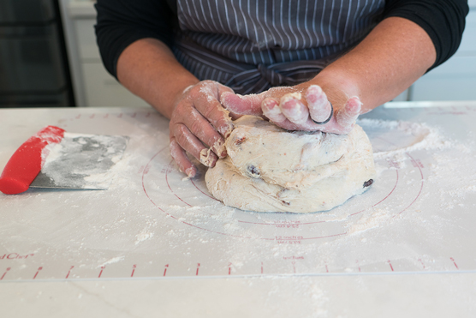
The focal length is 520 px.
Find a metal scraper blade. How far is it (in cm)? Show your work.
Location: (80, 162)
Endpoints: (30, 185), (126, 146)
Size in the image = √((126 − 30)² + (185 − 146)²) = 104 px
True size ≈ 9.8 cm
Distance = focal length × true size / size in the image = 520 × 9.8 / 104 = 49.0 cm
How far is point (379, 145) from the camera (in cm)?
52.6
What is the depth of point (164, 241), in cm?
39.8
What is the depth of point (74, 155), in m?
0.503
